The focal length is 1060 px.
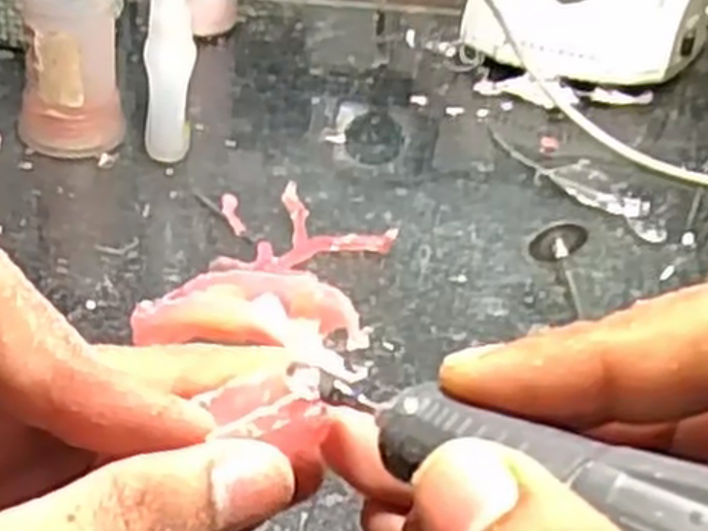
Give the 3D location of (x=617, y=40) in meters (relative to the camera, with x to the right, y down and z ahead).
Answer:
(0.117, -0.101, 0.501)

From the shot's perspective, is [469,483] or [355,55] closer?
[469,483]

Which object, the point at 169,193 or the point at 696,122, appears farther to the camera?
the point at 696,122

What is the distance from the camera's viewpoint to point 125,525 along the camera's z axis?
0.514ft

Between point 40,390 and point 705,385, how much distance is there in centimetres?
9.7

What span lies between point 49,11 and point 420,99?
18.1 centimetres

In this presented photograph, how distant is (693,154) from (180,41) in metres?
0.230

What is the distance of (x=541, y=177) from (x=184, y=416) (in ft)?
0.973

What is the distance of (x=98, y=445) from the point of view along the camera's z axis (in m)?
0.168

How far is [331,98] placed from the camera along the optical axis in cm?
48.8

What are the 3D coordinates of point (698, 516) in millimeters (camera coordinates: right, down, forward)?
(40, 30, 131)

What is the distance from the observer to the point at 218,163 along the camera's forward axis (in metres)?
0.429

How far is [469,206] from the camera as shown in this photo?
1.413 ft

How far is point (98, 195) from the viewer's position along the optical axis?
0.405 meters

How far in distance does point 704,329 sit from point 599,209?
0.294 m

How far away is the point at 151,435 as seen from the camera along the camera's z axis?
0.170 meters

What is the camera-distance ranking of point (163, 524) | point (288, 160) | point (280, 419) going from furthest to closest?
point (288, 160) → point (280, 419) → point (163, 524)

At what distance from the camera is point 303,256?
382 mm

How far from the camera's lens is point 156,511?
6.35 inches

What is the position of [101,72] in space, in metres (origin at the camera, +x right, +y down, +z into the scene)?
(-0.099, -0.076, 0.411)

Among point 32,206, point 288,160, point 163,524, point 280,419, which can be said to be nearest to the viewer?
point 163,524

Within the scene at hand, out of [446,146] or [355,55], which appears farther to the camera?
[355,55]
